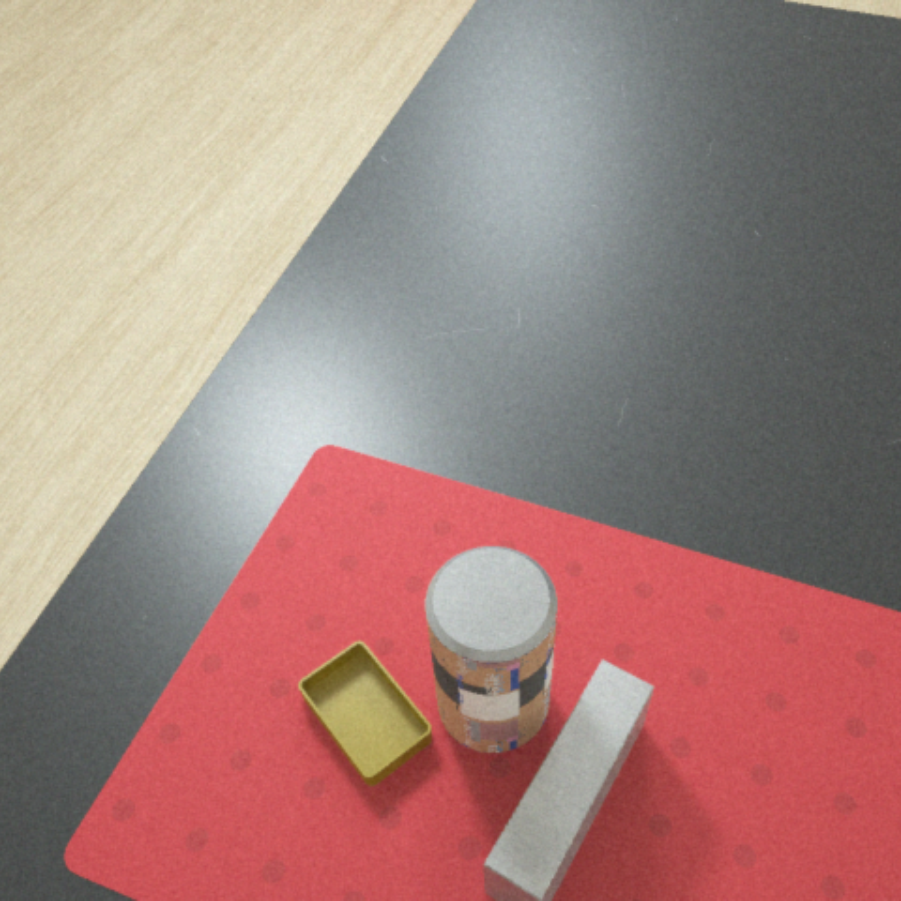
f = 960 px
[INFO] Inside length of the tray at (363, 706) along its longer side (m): 0.071 m
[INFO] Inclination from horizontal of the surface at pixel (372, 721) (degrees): 0°
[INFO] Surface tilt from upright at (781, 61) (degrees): 90°
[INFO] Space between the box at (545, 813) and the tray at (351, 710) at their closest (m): 0.070 m
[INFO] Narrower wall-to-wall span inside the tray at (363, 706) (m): 0.043 m
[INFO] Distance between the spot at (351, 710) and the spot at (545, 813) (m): 0.143 m
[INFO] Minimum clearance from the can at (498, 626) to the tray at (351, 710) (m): 0.008 m
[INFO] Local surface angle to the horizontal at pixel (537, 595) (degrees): 0°
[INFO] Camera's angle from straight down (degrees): 39°
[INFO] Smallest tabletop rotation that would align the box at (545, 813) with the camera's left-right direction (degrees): 57°
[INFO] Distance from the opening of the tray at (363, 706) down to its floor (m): 0.013 m
